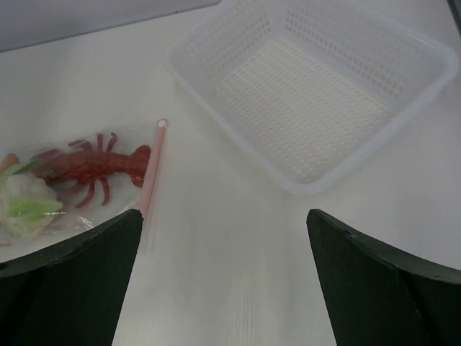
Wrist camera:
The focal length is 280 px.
Aligning the TCP with the white-and-green vegetable requires a shift to the left.
The lateral move that lines the hand up with the white perforated tray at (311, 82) is 14cm to the right.
Distance from the fingertips to the red lobster: 42cm.
Moving straight along its axis, the tool tip reaches the level of the white perforated tray after 35cm.
Along where the gripper points, the separation between its tips and the white-and-green vegetable is 16cm.
